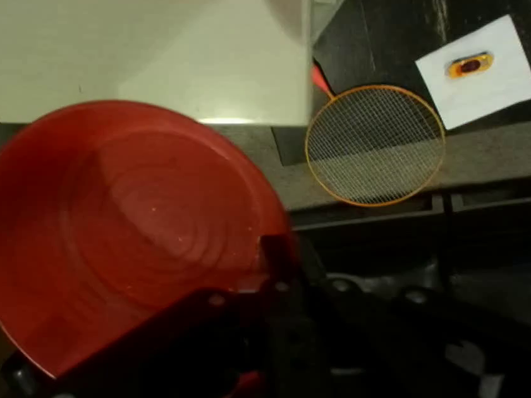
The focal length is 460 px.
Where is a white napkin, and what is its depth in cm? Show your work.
Pixel: (469, 96)
Edge pixels: (462, 37), (491, 112)
Span in the image = √((491 - 462)² + (112 - 37)²) = 80 px
Actual span ≈ 16.2 cm
Distance = focal length · actual span / span in the image = 460 · 16.2 / 80 = 93.2 cm
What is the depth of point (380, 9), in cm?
89.7
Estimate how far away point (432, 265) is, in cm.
122.9
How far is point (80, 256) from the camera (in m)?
0.212
